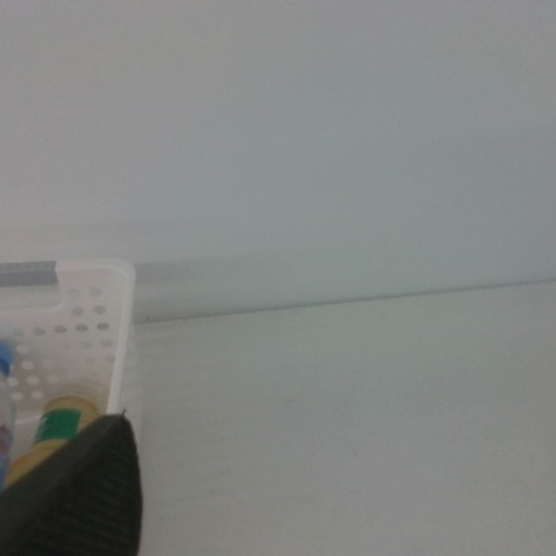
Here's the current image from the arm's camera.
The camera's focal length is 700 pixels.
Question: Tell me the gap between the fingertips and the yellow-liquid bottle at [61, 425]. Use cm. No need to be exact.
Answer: 44 cm

